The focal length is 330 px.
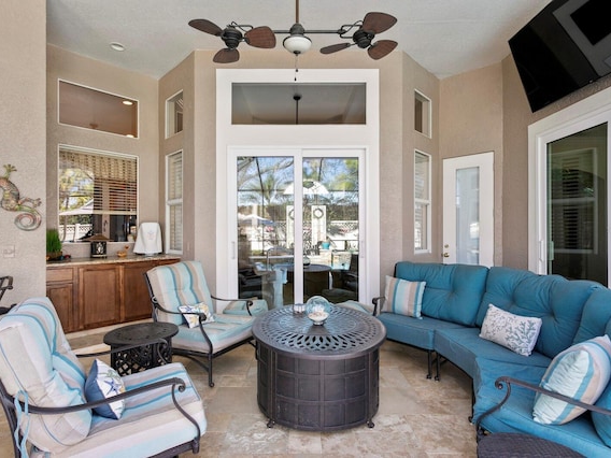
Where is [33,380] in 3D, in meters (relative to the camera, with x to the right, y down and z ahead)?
(-1.19, 0.66, 1.43)

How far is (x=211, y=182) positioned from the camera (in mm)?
4398

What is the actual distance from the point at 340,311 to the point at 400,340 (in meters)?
0.73

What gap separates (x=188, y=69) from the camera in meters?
4.54

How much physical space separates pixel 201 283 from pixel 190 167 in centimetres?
175

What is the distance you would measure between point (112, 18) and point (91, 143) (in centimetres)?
175

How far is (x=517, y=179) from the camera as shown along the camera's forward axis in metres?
4.20

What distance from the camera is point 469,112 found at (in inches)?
187

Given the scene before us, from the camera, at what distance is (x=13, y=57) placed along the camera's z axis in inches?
120

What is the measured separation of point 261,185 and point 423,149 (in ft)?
7.86

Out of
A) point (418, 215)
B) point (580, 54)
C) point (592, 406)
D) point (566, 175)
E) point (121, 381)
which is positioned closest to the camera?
point (592, 406)

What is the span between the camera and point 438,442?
211 cm

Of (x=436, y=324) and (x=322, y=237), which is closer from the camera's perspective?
(x=436, y=324)

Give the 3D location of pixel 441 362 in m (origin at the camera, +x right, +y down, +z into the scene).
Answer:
(1.35, 1.33, 3.26)

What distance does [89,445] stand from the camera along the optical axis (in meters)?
1.47

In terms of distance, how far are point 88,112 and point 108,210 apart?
4.70 feet

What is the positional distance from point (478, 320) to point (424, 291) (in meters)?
0.58

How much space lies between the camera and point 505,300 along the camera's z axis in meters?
2.88

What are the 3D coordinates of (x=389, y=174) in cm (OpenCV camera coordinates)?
(112, -72, 437)

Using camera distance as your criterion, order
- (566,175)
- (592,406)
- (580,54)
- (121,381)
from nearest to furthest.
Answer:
(592,406) < (121,381) < (580,54) < (566,175)

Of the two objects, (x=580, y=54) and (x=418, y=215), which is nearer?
(x=580, y=54)

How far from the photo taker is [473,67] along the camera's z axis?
183 inches

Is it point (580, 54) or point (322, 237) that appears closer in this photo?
point (580, 54)
